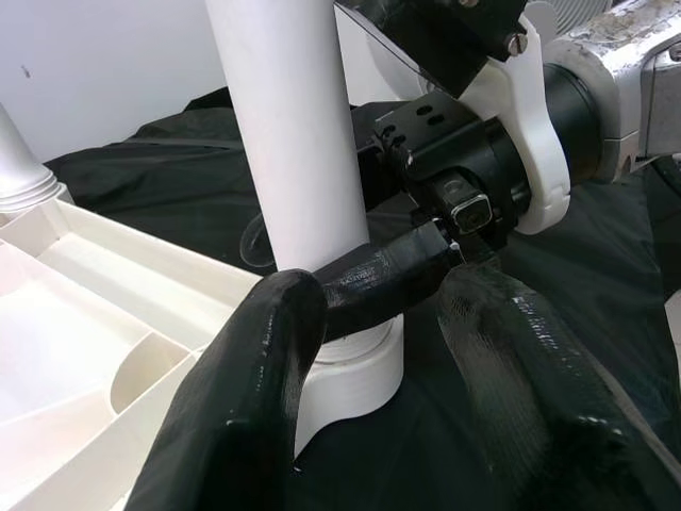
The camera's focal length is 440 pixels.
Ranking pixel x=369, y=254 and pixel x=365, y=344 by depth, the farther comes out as pixel x=365, y=344.
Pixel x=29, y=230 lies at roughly 0.33 m from the camera.
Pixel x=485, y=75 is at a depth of 0.13 m.
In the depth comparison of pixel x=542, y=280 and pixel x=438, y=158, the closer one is pixel x=438, y=158.
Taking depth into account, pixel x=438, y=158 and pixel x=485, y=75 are 0.03 m apart.
